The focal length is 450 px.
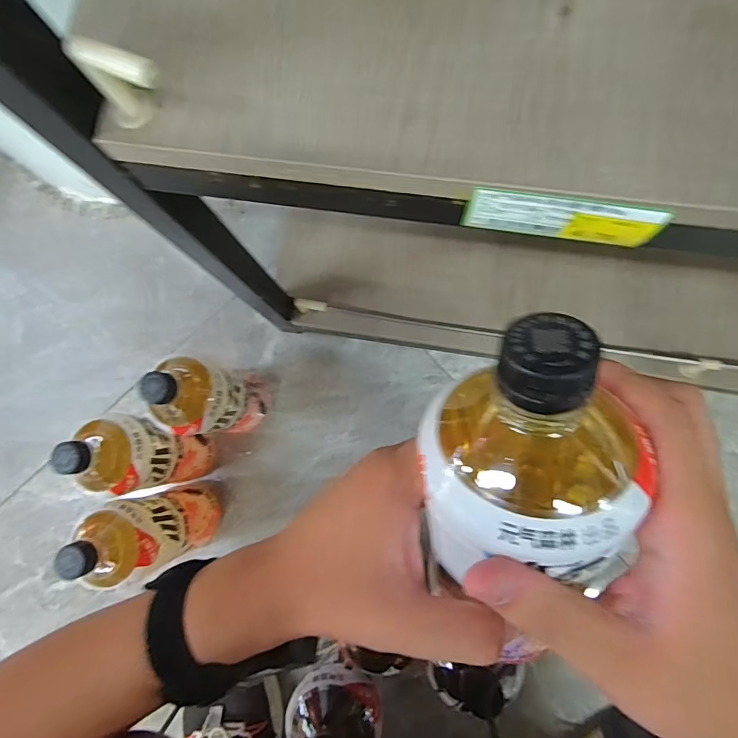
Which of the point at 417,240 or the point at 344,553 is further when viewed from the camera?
the point at 417,240

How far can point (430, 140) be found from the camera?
0.652 feet

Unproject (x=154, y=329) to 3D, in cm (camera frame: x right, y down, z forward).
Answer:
(-30.6, -5.7, 64.2)

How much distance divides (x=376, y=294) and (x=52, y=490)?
0.511 metres

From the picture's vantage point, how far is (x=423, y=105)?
0.202 metres

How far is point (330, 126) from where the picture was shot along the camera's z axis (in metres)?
0.204

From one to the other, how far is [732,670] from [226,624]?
20.6 cm

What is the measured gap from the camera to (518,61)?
201 mm

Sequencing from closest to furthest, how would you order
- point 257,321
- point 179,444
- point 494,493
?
1. point 494,493
2. point 179,444
3. point 257,321

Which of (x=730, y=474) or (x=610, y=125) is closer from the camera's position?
(x=610, y=125)

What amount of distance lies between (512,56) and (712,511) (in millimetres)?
204

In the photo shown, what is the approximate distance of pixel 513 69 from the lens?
20.1cm

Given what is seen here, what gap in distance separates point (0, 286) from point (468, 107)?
0.751 m

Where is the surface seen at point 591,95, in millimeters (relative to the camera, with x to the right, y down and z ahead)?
(97, -119, 197)

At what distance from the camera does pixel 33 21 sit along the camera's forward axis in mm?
178

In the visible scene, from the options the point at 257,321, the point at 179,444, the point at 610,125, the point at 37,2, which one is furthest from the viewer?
the point at 257,321

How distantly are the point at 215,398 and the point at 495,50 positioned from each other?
1.193ft

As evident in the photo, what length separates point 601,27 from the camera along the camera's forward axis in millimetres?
201

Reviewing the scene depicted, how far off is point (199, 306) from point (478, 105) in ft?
1.734

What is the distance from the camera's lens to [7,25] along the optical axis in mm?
169

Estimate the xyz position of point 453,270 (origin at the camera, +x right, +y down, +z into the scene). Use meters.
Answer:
(0.104, -0.121, 0.554)

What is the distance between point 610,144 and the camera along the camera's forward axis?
193 millimetres

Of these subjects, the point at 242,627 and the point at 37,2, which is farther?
the point at 37,2
